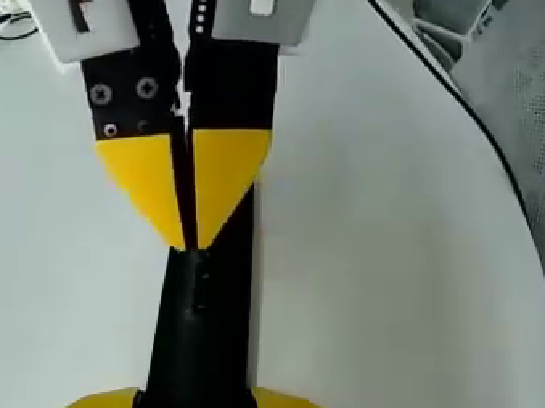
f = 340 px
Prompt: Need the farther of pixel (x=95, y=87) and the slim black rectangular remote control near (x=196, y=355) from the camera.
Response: The slim black rectangular remote control near (x=196, y=355).

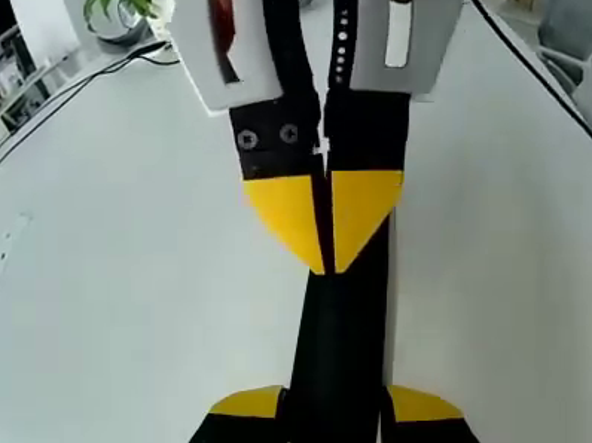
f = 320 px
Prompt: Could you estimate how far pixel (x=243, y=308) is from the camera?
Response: ~16 cm.

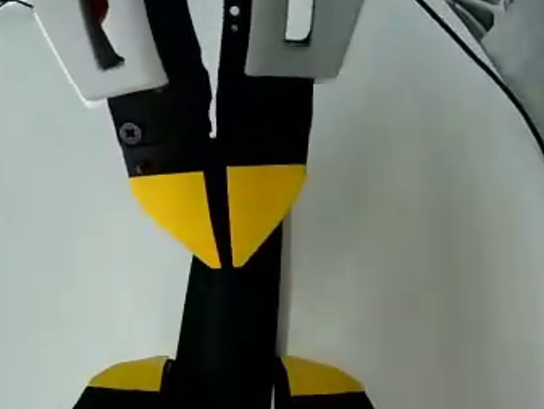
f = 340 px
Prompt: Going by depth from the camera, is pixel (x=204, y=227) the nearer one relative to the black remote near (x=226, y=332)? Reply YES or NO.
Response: YES.

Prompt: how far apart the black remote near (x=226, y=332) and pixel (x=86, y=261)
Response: ~8 cm.

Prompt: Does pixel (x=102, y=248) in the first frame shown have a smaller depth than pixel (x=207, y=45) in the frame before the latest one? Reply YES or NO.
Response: NO.

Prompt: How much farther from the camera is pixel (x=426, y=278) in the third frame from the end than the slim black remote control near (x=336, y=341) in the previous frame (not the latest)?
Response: 4 cm.

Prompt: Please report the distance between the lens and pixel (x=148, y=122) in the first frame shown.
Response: ~8 cm.

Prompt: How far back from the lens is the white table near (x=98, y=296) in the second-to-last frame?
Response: ~18 cm.

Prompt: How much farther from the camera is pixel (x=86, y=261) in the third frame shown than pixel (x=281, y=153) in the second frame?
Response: 7 cm.

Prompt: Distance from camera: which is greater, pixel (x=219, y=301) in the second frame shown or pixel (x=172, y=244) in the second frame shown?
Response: Pixel (x=172, y=244) in the second frame shown.

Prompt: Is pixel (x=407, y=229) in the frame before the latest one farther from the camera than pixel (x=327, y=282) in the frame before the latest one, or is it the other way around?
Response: Pixel (x=407, y=229) in the frame before the latest one.

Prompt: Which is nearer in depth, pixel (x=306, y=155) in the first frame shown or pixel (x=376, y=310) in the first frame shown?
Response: Pixel (x=376, y=310) in the first frame shown.

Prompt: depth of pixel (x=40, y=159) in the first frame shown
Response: ~19 cm.

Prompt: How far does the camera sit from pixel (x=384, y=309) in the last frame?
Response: ~14 cm.

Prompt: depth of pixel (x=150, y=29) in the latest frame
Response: ~6 cm.

